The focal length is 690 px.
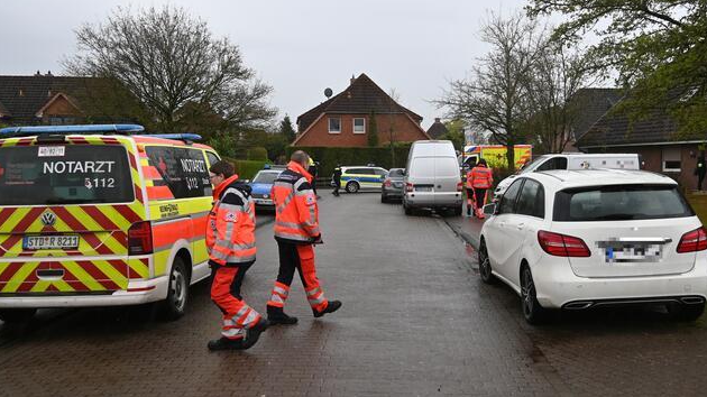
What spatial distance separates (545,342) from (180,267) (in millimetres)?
3849

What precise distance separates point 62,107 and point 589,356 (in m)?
55.1

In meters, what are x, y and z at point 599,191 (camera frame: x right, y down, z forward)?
(2.41, -0.07, 6.59)

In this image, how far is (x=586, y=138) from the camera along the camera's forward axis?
118 ft

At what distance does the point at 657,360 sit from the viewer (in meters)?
5.61

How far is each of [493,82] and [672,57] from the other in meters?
20.4

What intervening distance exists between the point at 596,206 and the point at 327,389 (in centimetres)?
321

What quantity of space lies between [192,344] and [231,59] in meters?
30.5

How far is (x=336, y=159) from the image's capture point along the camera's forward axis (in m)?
49.6

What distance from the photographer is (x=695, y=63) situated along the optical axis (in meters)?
10.2

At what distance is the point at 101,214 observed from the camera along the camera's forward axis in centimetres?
647

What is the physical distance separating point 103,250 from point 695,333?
18.5 ft

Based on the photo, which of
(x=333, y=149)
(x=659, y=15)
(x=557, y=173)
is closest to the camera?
(x=557, y=173)

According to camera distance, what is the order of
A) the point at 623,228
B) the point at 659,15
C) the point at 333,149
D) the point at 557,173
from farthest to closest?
the point at 333,149, the point at 659,15, the point at 557,173, the point at 623,228

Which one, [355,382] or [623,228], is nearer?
[355,382]

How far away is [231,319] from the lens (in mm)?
6104

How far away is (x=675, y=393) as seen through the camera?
15.8 ft

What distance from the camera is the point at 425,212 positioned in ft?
73.5

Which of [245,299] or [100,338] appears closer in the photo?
[100,338]

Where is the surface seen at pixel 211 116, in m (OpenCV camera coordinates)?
(-7.27, -4.23, 35.77)

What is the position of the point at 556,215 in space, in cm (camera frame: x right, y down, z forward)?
(196, 17, 654)

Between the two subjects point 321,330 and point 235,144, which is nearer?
point 321,330

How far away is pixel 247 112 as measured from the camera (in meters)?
36.8
